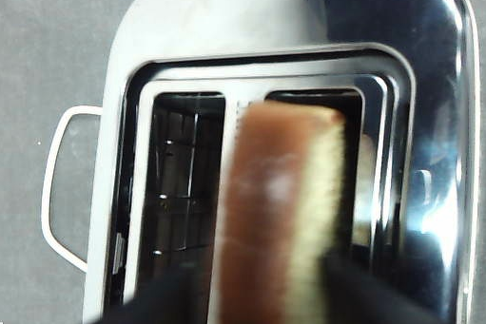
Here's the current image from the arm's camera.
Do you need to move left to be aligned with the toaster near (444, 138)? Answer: no
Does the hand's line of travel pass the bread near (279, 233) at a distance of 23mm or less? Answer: yes
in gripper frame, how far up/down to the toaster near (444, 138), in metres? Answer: 0.037m up
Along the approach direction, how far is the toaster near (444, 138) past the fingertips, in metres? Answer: around 0.010m
